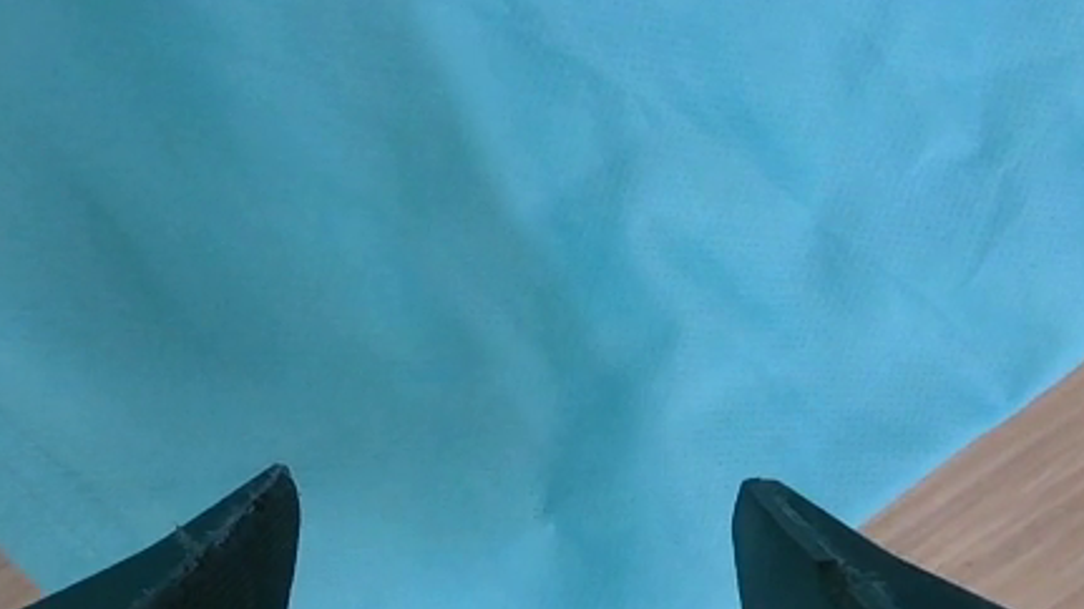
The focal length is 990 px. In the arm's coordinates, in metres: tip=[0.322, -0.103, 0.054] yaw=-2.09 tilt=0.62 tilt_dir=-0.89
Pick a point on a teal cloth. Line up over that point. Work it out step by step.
Teal cloth: pixel (539, 154)
Going straight down, the gripper lands at: (470, 406)
Offset right in the image ≈ 0.014 m
Offset up in the image ≈ 0.047 m
Image right, in the arm's axes = (cos(yaw), sin(yaw)) = (cos(-2.09), sin(-2.09)) = (-0.496, -0.868)
Image up, in the arm's axes = (-sin(yaw), cos(yaw)) = (0.868, -0.496)
Move = offset right × image right + offset up × image up = 0.014 × (-0.496, -0.868) + 0.047 × (0.868, -0.496) = (0.034, -0.035) m
Target = tip + move = (0.322, -0.103) + (0.034, -0.035) = (0.356, -0.138) m
Distance to move = √(0.034² + (-0.035)²) = 0.049 m
Lined up before the move (within 0.02 m)? 0.049 ≥ 0.02, so no
